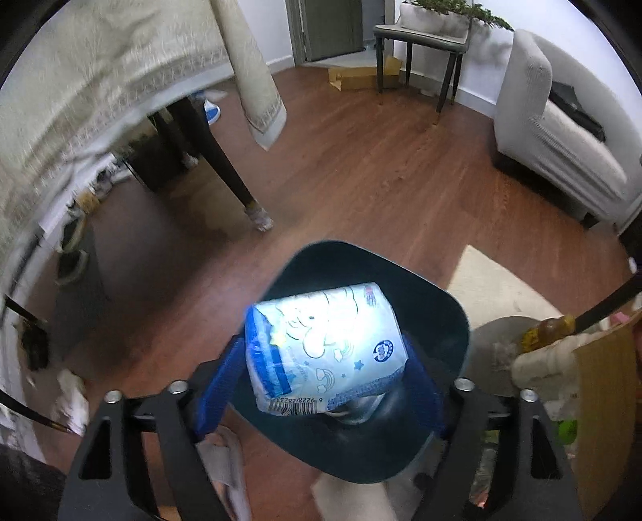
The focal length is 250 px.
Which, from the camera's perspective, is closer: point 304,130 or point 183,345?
point 183,345

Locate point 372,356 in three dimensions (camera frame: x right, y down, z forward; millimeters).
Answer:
(23, 39, 104)

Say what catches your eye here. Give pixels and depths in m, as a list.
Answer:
- pack (325, 349): 0.103 m

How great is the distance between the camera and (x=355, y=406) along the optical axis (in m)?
0.428

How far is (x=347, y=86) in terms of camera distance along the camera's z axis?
109.9 cm

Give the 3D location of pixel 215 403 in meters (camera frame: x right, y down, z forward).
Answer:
(-0.037, 0.048, 0.073)

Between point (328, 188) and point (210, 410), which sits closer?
point (210, 410)

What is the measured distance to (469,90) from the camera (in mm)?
943

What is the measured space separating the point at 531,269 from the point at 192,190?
1175 mm

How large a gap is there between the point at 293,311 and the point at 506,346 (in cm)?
43.2

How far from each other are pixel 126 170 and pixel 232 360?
144.9 centimetres

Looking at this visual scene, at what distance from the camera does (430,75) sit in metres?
1.029

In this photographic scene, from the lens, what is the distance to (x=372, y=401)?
0.431 m

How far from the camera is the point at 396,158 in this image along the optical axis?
2.570 ft

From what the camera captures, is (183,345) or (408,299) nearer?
(408,299)

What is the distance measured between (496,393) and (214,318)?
61.6cm

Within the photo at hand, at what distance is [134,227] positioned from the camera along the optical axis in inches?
29.22

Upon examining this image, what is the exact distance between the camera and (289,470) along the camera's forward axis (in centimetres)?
37.7
